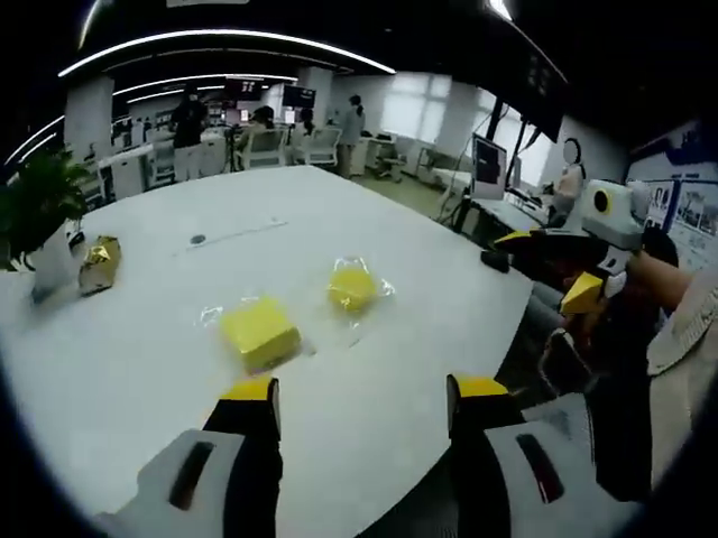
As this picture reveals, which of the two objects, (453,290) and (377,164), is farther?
(377,164)

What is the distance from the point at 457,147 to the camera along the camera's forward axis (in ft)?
12.984

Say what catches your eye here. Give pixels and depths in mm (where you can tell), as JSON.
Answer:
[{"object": "white round table", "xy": [169, 359], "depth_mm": 224}, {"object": "squarer block", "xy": [260, 332], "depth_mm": 261}, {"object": "potted plant", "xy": [38, 218]}, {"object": "small gold box", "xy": [99, 266]}]

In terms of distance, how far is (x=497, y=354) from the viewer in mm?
349

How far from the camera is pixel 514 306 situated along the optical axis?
1.549ft

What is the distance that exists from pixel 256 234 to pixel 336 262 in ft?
0.691

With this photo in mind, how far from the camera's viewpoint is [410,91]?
406.0 cm

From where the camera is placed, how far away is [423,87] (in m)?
3.871

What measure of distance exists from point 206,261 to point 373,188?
3.526 m

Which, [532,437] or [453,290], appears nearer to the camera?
[532,437]

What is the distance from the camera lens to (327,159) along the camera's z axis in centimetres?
301.0

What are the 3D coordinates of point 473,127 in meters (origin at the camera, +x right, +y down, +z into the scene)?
(2.087, -2.720, 3.606)

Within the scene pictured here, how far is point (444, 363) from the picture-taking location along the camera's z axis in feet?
1.058

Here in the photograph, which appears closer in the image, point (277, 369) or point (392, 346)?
point (277, 369)

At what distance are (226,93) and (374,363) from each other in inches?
140.04

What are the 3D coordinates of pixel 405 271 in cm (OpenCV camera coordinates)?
(8.7, 0.5, 50.4)

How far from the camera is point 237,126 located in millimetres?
2364

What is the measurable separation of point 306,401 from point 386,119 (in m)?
5.651
